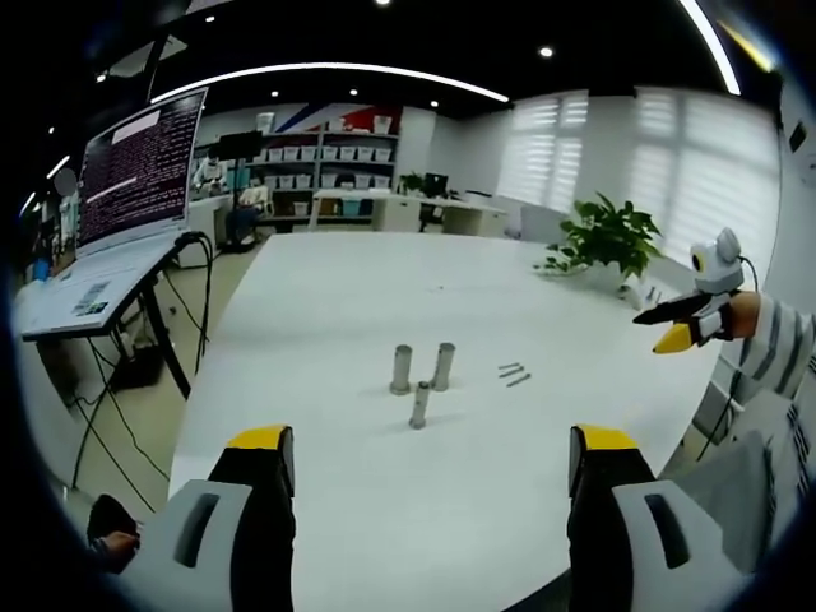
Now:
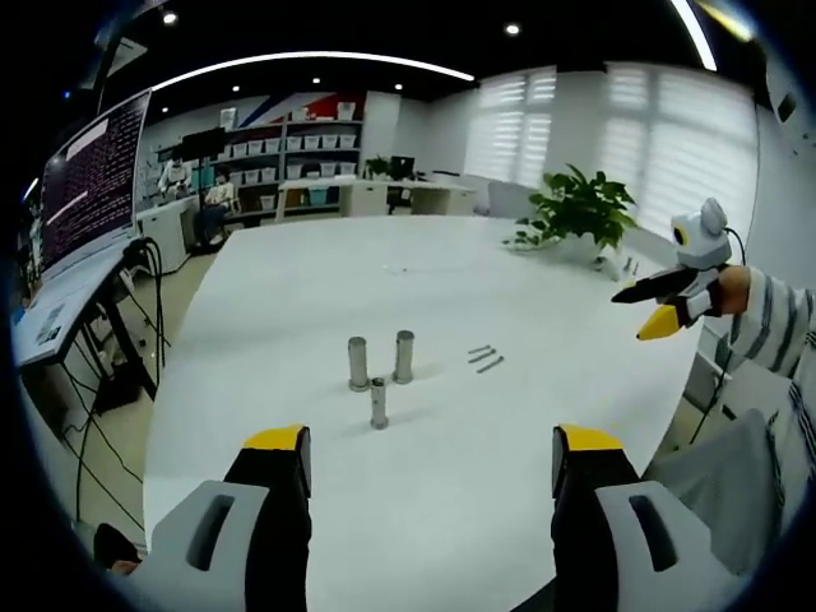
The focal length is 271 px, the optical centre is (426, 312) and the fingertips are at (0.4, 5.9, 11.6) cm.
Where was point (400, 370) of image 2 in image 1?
[439, 378]
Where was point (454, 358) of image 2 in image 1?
[485, 372]
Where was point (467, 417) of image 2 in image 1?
[495, 425]
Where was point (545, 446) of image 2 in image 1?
[563, 456]
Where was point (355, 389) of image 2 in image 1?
[395, 392]
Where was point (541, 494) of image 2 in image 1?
[557, 497]
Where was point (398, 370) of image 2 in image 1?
[436, 378]
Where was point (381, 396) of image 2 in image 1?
[424, 398]
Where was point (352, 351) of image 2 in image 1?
[398, 357]
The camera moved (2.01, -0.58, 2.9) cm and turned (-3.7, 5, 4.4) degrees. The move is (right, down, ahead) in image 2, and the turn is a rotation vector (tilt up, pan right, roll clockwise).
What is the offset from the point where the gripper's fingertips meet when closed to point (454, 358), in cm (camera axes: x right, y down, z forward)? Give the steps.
Match in image 1: (485, 372)
Lens distortion: too large to triangulate
Estimated depth ~ 36.6 cm
Right of the camera = (x - centre x) * depth / focal length = (454 - 426) * 36.6 / 271 = 3.8 cm
Down from the camera = (y - centre y) * depth / focal length = (358 - 312) * 36.6 / 271 = 6.2 cm
From the fingertips = (right, down, depth) - fingertips = (3.8, 6.2, 36.6) - (0.4, 5.9, 11.6) = (3.4, 0.3, 25.0) cm
Between the fingers? no
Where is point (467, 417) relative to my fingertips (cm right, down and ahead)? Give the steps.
Match in image 1: (495, 425)
Lens distortion: too large to triangulate
Estimated depth ~ 28.1 cm
Right of the camera ~ 4.5 cm
Down from the camera ~ 11.6 cm
From the fingertips = (right, down, depth) - fingertips = (4.5, 11.6, 28.1) - (0.4, 5.9, 11.6) = (4.1, 5.7, 16.5) cm
Between the fingers? no
